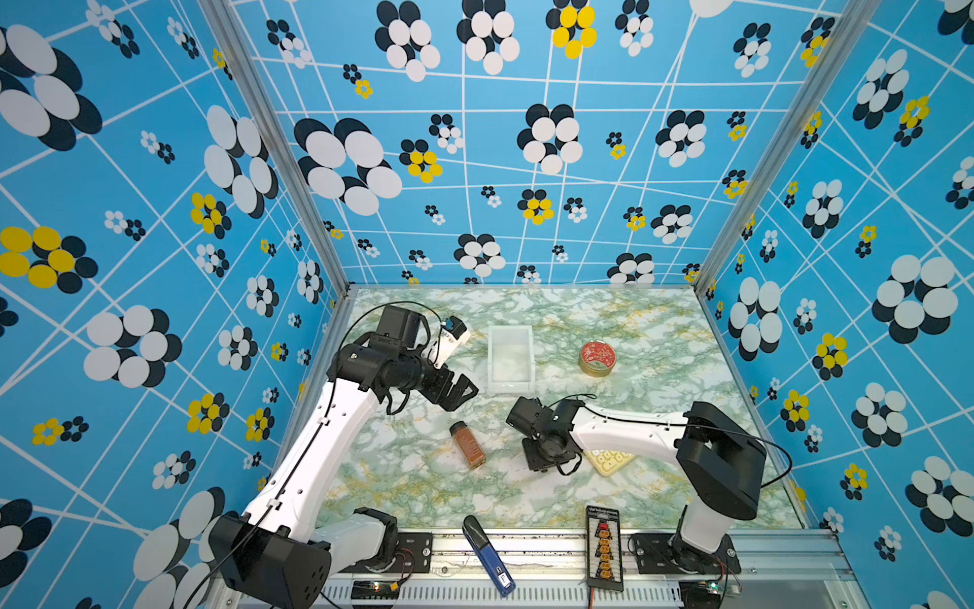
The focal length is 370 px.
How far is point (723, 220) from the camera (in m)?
1.065
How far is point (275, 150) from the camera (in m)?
0.884
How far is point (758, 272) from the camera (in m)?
0.991
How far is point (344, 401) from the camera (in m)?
0.471
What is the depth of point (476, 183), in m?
0.996
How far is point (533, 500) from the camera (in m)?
0.823
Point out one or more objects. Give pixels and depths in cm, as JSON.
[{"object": "black board yellow connectors", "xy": [603, 543], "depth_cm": 74.3}, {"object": "blue black handheld device", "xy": [471, 528], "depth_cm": 73.3}, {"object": "brown spice jar black lid", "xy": [475, 458], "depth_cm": 84.1}, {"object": "red gold round tin", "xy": [596, 359], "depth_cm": 100.4}]
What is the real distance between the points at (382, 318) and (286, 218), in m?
0.588
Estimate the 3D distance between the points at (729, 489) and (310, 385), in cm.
101.0
